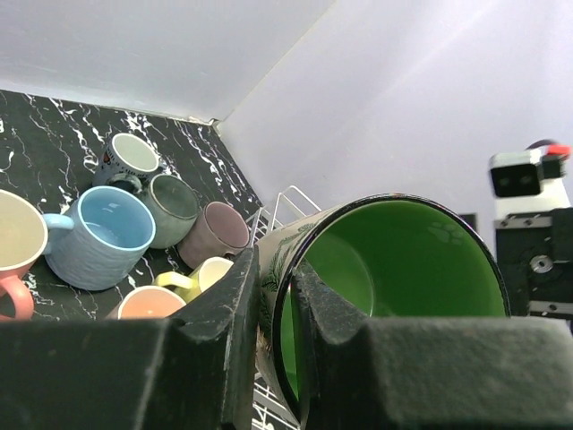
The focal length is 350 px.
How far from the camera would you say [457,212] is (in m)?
0.670

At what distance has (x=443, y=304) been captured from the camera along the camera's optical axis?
0.169 meters

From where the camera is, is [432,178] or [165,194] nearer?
[165,194]

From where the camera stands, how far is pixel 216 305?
0.089 m

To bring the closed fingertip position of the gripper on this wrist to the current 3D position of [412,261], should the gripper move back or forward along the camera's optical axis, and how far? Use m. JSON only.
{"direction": "forward", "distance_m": 0.029}

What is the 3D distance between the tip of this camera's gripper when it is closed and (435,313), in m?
0.086

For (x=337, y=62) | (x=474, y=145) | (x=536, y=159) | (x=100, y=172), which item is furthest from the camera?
(x=337, y=62)

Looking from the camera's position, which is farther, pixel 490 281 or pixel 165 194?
pixel 165 194

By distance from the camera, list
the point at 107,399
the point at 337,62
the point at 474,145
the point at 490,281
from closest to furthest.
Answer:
the point at 107,399 < the point at 490,281 < the point at 474,145 < the point at 337,62

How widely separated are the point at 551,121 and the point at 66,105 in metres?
0.805

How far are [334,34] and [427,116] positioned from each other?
0.284 meters

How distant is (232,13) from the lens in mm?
661

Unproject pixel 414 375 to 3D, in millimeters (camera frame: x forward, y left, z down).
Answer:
(31, -12, 14)

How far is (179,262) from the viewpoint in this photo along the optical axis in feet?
1.786

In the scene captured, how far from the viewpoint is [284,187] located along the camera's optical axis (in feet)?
2.832

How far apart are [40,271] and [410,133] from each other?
0.659m

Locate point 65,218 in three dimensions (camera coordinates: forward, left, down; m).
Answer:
(0.360, 0.221, 0.001)

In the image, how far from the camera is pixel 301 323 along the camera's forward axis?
7.7cm

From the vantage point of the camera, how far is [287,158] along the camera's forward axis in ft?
2.800

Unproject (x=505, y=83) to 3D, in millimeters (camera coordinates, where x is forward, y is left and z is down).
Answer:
(612, -398, -236)

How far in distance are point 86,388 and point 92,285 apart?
0.430 m

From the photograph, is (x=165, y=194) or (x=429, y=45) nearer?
(x=165, y=194)

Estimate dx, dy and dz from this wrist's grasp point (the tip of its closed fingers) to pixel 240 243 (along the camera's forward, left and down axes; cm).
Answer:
(40.8, 6.1, 2.2)

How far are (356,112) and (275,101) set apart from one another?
214mm

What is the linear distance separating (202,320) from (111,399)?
50 millimetres

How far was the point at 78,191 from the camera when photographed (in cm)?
48.5

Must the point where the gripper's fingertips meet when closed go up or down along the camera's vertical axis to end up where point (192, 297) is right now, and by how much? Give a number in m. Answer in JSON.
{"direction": "down", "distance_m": 0.071}
